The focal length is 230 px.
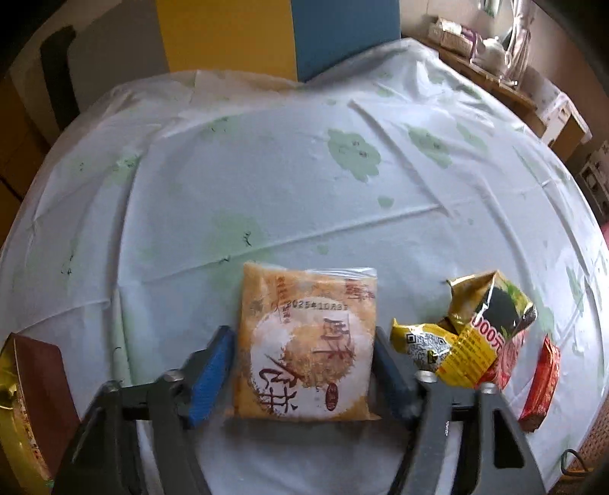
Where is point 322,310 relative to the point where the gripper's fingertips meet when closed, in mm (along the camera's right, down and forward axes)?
(11, -13, -19)

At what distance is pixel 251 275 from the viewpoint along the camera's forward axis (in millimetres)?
122

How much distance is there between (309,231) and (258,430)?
124mm

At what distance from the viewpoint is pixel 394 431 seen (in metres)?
0.101

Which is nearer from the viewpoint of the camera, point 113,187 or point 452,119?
point 113,187

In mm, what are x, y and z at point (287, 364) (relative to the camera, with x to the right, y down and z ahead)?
(-6, 43, 97)

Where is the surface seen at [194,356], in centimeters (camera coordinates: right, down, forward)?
(-4.4, 3.8, 8.6)

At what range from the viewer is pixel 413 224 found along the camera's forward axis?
0.156 meters

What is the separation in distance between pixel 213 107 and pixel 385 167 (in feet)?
1.523

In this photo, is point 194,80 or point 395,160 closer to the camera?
point 395,160

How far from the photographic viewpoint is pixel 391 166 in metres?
0.179

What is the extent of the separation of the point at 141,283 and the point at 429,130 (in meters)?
0.319

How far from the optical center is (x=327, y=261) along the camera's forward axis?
14.3cm

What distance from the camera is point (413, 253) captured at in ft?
0.481

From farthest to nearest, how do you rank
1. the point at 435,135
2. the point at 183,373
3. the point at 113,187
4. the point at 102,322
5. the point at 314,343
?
the point at 435,135 → the point at 113,187 → the point at 102,322 → the point at 314,343 → the point at 183,373

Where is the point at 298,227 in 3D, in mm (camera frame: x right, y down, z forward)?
(-1, -25, 152)

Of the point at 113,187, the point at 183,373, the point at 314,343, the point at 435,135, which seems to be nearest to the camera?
the point at 183,373

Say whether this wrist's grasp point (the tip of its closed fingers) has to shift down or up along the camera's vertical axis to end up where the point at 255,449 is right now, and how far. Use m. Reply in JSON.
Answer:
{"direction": "down", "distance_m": 0.064}

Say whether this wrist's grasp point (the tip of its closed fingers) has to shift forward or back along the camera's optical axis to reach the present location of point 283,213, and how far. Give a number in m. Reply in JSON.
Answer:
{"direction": "forward", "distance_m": 0.026}

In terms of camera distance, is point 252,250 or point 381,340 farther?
point 252,250

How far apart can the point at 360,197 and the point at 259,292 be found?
0.339 feet

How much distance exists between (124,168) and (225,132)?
12.1 centimetres

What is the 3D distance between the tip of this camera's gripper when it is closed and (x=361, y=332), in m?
0.039

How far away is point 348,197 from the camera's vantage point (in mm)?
164

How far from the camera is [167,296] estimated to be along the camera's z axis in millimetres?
131

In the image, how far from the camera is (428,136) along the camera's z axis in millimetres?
203

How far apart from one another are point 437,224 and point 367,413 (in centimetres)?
14.3
